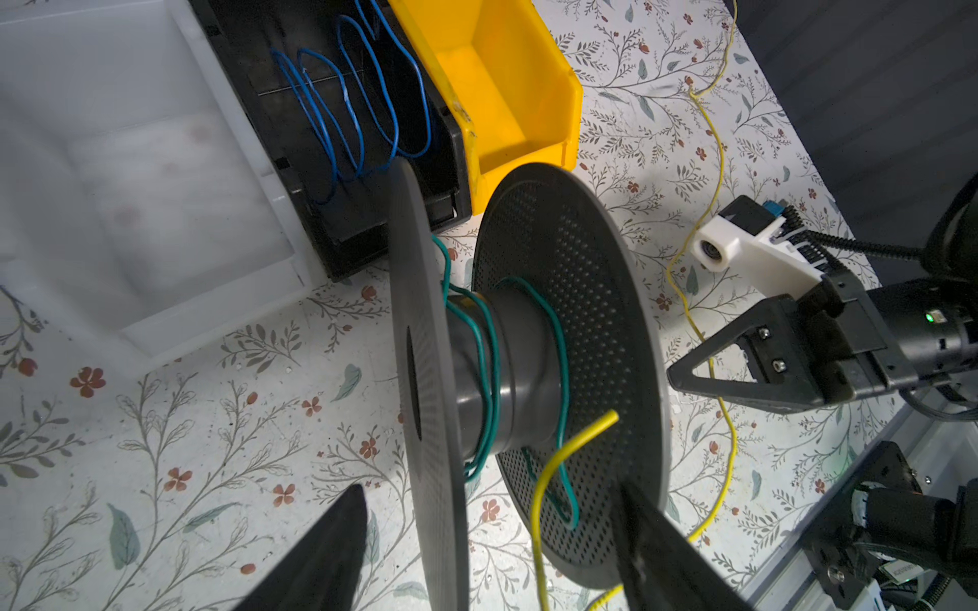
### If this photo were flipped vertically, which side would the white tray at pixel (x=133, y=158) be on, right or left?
left

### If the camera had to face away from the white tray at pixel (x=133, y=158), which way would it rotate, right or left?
right

